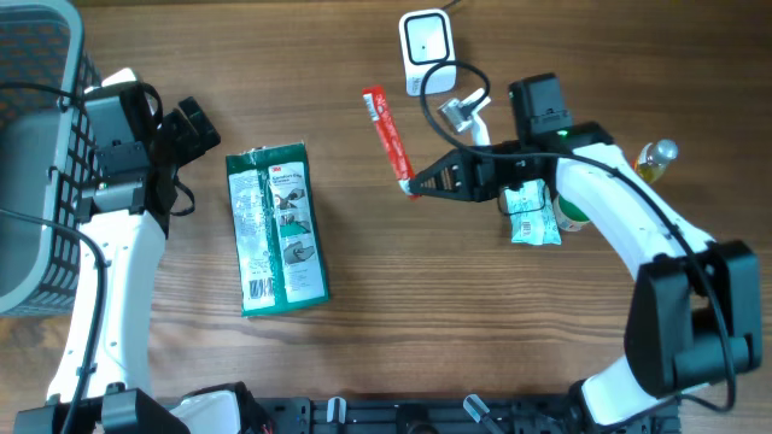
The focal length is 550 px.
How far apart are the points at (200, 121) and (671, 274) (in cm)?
56.4
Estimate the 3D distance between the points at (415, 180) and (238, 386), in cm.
34.6
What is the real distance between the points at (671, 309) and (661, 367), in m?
0.051
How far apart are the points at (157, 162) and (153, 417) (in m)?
0.288
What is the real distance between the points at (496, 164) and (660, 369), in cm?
29.3
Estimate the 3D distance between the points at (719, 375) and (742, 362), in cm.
2.1
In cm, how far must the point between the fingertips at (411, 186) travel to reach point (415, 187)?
0.7
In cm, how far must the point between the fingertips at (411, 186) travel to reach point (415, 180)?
1.0
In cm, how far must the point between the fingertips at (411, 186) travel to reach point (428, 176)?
2.5
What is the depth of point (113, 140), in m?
0.559
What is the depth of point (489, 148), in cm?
65.6
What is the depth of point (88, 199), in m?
0.525
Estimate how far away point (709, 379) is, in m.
0.463
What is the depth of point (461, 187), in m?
0.693
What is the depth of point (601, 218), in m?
0.554
